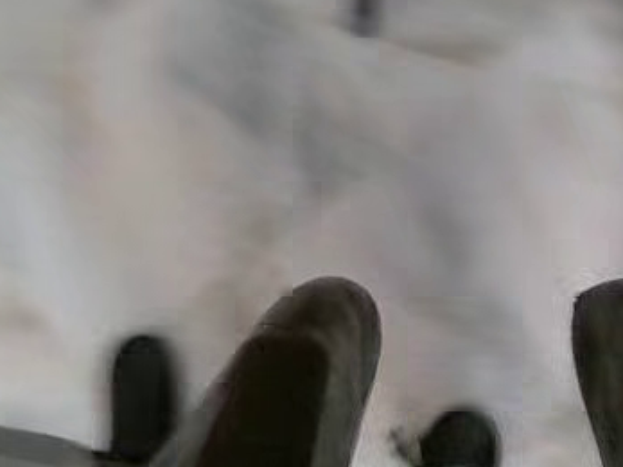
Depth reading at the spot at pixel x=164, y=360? 665 millimeters
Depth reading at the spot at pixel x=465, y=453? 581 millimeters
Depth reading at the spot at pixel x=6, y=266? 720 millimeters
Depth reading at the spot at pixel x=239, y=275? 663 millimeters
